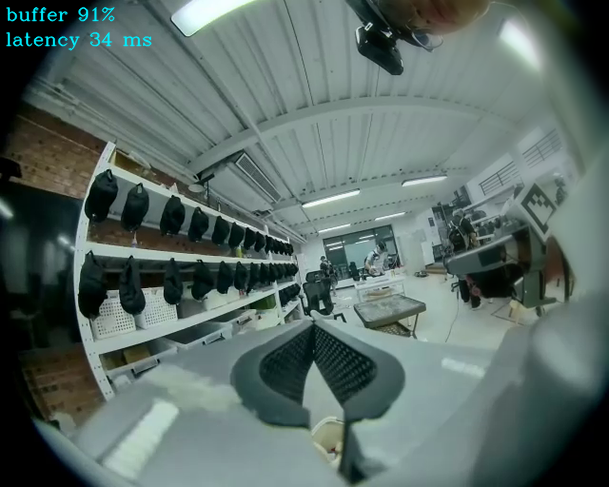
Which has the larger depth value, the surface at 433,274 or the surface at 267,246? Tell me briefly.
The farther one is the surface at 433,274.
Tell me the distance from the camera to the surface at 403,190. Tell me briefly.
About 3.33 m.
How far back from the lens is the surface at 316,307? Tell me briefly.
Its depth is about 2.33 m.
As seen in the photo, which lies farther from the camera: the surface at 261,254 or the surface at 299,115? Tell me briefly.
It's the surface at 261,254.
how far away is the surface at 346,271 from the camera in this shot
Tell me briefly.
Its depth is about 4.91 m.
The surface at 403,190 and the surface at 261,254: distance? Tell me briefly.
Somewhere around 3.91 m.
